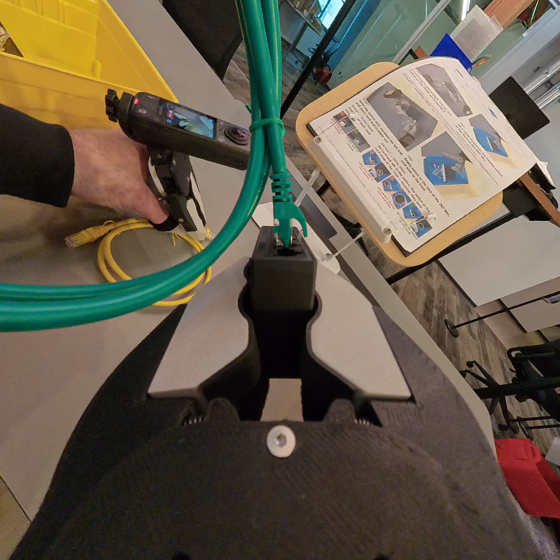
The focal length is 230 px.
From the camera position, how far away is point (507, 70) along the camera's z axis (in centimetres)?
265.1

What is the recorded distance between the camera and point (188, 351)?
7.3cm

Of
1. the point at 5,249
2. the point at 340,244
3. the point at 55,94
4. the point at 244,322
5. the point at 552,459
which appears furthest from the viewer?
the point at 552,459

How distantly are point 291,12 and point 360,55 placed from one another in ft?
5.30

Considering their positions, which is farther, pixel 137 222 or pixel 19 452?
pixel 137 222

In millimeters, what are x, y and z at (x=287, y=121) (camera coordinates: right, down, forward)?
(96, -2134, 3169)

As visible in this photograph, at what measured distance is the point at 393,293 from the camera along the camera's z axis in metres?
0.71

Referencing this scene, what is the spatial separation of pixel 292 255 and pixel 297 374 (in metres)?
0.05

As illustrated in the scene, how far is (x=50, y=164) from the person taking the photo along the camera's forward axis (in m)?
0.20

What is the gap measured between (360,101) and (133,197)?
0.41 m

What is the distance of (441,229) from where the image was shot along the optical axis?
0.39 meters

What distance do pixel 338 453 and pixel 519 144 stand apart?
27.62 inches

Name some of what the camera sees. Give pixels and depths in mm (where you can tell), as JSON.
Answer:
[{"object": "thick green ethernet cord", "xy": [260, 75]}, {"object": "yellow plastic bin", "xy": [60, 69]}, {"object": "small black switch", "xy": [282, 280], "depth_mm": 86}]

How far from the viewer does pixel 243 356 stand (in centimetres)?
7.1

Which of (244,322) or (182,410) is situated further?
(244,322)

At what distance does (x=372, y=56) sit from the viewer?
4477mm

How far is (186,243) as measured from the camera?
35.0cm

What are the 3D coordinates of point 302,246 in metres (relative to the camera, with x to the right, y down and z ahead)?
(0.010, -0.014, 0.099)
